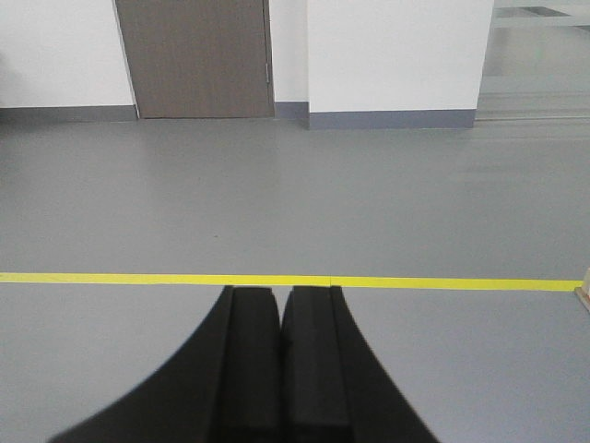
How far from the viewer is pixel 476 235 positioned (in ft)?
5.513

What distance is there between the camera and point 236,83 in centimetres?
287.7

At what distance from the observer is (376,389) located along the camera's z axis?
0.323 feet

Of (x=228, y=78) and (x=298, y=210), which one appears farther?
(x=228, y=78)

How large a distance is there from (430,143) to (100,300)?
1802mm

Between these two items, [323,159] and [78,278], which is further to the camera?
[323,159]

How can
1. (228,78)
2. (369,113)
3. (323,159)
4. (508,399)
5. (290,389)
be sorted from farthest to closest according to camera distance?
(228,78), (369,113), (323,159), (508,399), (290,389)

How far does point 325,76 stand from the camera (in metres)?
2.579

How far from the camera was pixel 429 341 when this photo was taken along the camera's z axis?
125.2 cm

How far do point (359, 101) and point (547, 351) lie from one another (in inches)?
68.44

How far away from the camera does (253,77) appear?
2850 millimetres

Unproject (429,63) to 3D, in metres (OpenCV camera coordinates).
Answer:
(0.788, -0.746, 2.499)

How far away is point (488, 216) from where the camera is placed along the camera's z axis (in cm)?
179.3

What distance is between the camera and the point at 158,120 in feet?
9.914

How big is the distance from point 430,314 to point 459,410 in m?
0.316

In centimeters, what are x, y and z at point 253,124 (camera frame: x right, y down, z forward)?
(-19.1, -47.9, 286.8)

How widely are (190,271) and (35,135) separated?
6.282 ft

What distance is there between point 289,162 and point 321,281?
1013mm

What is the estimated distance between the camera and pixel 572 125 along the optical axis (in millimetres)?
2548

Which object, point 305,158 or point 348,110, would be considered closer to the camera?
point 305,158

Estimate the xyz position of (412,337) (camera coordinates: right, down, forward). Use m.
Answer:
(0.355, 0.380, 1.268)

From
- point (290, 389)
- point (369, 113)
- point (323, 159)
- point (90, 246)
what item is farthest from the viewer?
point (369, 113)

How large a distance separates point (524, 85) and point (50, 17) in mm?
2819
